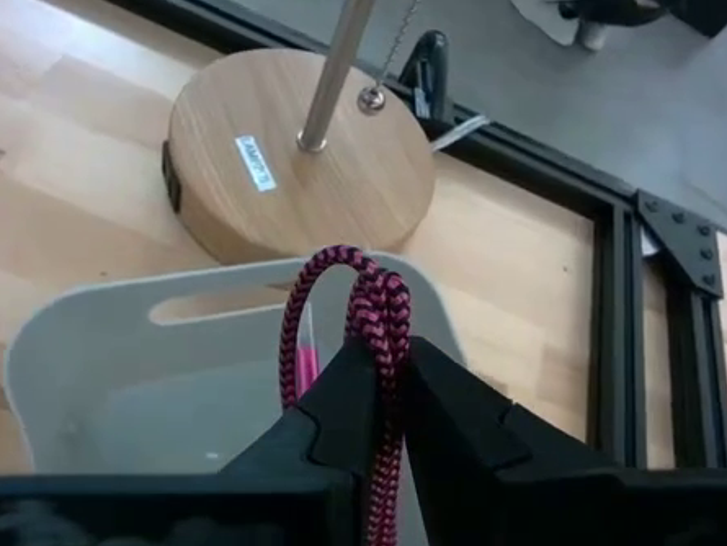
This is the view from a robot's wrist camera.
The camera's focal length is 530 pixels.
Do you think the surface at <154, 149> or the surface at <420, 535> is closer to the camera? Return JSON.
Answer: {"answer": "surface at <420, 535>"}
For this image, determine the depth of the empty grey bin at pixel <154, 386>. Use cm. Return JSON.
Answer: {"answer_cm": 21.8}
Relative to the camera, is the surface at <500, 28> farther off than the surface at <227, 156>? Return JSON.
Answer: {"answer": true}
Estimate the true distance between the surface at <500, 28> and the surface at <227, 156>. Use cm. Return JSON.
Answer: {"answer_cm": 209.9}
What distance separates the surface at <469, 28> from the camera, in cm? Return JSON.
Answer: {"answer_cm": 200.4}
